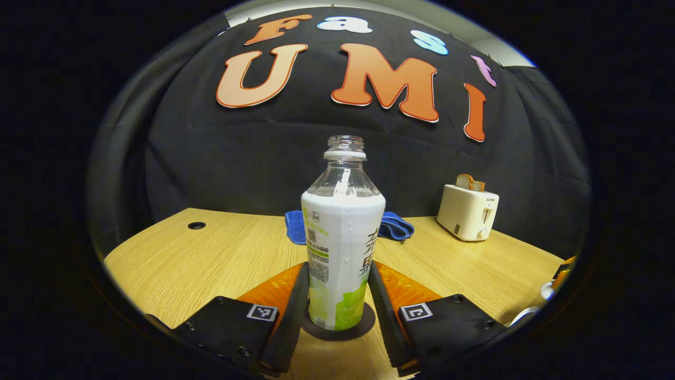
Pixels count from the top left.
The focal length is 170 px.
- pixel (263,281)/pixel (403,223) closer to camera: Pixel (263,281).
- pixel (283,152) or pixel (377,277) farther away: Pixel (283,152).
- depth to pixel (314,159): 43.5 cm.
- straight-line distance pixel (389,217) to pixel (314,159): 25.4 cm.
